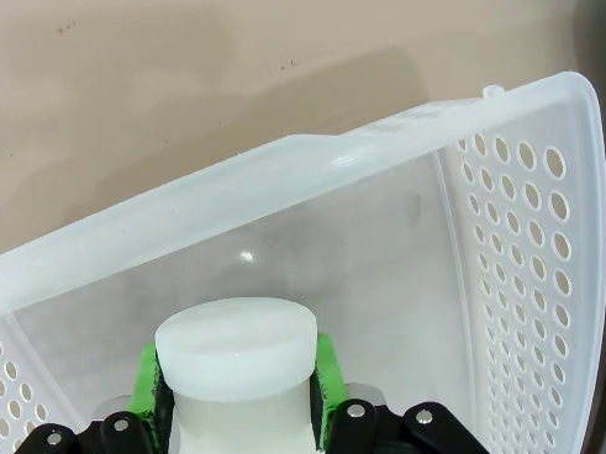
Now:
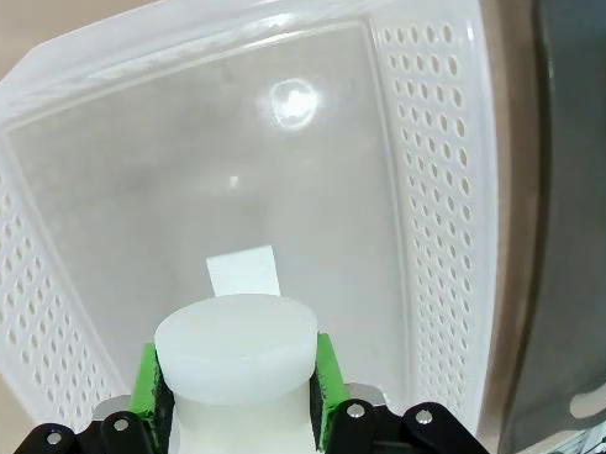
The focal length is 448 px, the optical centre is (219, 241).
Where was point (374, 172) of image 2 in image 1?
[444, 302]
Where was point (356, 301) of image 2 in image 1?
hidden
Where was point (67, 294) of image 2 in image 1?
hidden
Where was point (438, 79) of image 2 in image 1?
[535, 215]
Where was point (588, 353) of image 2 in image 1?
out of view
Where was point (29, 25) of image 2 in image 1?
[3, 163]
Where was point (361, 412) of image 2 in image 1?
on the gripper
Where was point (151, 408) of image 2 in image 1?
on the gripper
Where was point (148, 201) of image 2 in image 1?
hidden
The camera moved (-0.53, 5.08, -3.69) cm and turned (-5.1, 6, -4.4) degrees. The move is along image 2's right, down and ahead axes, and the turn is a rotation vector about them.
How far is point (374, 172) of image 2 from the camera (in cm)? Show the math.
Same point in image 1: (444, 302)
Lens distortion: too large to triangulate
Depth ≈ 21.5 cm
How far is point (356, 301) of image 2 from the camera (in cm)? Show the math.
Same point in image 1: hidden, so can't triangulate
Depth ≈ 24.9 cm
